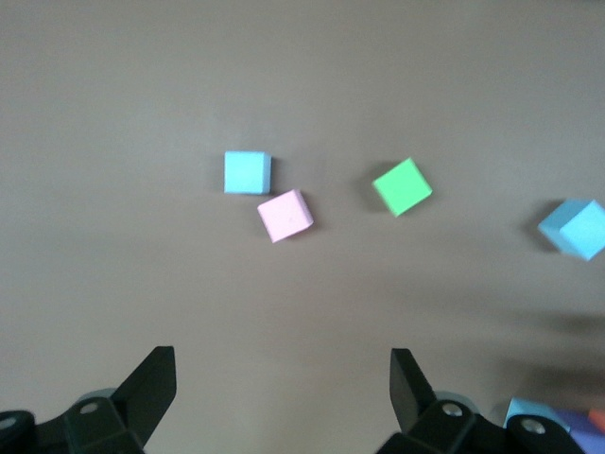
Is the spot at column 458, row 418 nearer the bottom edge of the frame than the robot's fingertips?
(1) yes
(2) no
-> 1
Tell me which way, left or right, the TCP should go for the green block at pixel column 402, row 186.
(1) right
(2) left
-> 1
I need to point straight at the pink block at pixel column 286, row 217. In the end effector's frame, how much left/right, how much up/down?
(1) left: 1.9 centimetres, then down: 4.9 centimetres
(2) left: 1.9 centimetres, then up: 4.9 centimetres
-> 2
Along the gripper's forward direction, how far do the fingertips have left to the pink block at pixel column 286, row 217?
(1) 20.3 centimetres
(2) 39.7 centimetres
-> 2
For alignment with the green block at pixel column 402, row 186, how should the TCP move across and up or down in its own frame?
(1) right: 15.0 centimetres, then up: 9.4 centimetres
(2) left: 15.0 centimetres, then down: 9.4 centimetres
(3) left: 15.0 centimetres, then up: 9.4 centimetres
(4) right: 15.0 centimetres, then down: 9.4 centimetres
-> 1
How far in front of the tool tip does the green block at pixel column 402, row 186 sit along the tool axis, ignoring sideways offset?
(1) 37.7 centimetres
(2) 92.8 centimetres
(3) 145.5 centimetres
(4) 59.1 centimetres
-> 1
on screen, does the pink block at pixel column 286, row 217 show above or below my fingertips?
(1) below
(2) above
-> 2
